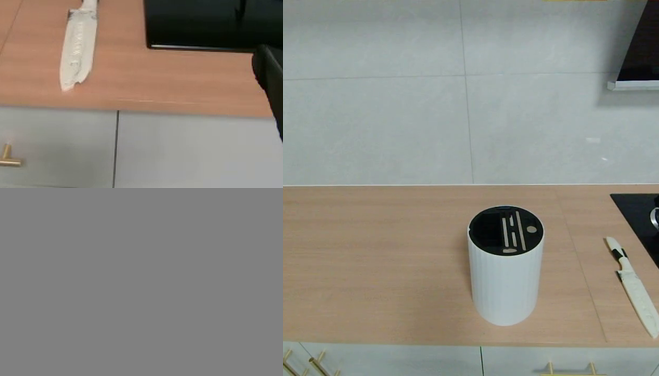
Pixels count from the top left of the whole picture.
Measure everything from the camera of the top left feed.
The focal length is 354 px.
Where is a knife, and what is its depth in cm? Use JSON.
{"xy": [80, 36], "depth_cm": 45.8}
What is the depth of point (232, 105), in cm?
39.8
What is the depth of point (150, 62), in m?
0.45
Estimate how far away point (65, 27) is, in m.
0.50
